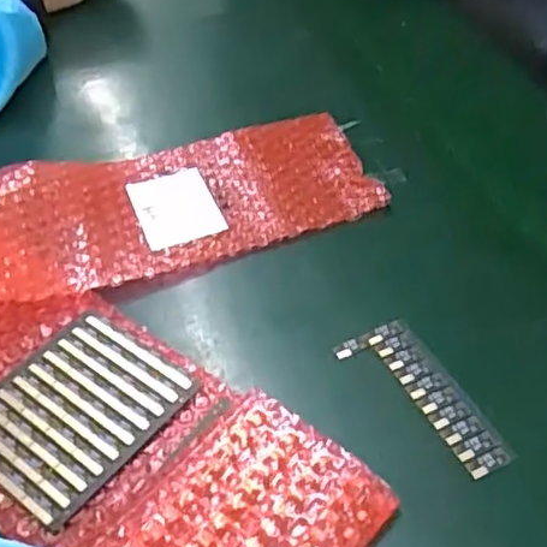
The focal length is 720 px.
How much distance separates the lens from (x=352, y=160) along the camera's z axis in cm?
49.2

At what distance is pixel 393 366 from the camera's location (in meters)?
0.374

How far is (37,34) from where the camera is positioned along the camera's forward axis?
0.581 m

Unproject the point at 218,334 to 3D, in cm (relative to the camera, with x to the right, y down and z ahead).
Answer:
(-3.1, 3.4, 40.0)

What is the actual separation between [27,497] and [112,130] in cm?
29.2

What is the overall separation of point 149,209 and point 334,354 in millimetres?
163

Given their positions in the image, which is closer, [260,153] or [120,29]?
[260,153]

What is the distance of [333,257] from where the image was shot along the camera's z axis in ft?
1.420

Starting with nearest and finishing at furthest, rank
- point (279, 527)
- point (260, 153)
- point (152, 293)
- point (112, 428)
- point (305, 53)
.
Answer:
point (279, 527) → point (112, 428) → point (152, 293) → point (260, 153) → point (305, 53)

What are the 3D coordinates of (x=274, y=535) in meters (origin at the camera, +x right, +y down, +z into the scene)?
(0.001, 0.112, 0.307)

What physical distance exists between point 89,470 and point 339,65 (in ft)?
1.332

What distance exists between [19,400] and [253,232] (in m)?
0.166

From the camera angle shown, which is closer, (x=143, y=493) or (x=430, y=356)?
(x=143, y=493)

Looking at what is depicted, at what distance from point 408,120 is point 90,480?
345 millimetres

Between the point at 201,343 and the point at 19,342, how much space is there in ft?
0.327

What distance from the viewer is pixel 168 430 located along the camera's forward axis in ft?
1.168

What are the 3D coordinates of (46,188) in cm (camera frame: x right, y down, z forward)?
(-14.3, -5.4, 46.0)

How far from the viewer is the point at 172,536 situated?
312mm

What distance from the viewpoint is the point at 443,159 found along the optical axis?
1.640 ft

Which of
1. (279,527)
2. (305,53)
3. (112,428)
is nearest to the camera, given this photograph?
(279,527)

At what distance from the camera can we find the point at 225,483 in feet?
1.064

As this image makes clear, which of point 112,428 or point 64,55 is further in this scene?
point 64,55

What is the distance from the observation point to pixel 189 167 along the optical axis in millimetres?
497
